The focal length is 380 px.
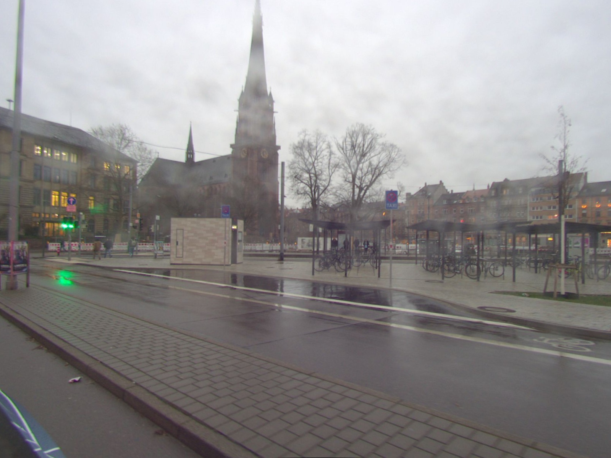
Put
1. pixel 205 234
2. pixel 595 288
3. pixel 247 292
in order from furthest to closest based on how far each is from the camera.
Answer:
pixel 205 234 > pixel 595 288 > pixel 247 292

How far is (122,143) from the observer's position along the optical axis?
65949 mm

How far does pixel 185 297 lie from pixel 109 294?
12861 millimetres

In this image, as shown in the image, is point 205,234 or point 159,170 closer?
point 205,234

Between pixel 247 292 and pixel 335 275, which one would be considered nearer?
pixel 247 292

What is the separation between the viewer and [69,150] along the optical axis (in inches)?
3063

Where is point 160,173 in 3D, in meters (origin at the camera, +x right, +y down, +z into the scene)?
(-25.27, -9.37, 67.68)

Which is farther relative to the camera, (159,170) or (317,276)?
(159,170)

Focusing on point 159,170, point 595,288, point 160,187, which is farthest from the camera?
point 160,187

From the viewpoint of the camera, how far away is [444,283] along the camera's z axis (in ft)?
50.6

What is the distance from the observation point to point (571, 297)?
436 inches

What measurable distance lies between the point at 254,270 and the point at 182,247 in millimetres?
5665

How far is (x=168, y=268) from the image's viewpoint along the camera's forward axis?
824 inches

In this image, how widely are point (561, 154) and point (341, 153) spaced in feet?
182

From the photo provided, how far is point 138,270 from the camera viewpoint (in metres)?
20.2

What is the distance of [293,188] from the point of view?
62768 mm

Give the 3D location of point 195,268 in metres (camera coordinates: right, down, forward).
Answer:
(-6.56, 2.30, 23.17)

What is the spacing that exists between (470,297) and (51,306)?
33.7 feet

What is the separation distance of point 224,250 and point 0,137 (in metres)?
65.4

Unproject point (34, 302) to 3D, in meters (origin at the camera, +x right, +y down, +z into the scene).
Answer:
(-5.76, 1.51, 8.38)

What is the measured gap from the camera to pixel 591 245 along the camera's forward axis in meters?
23.4

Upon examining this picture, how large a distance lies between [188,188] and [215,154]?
6122cm

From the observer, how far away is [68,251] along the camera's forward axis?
5334cm
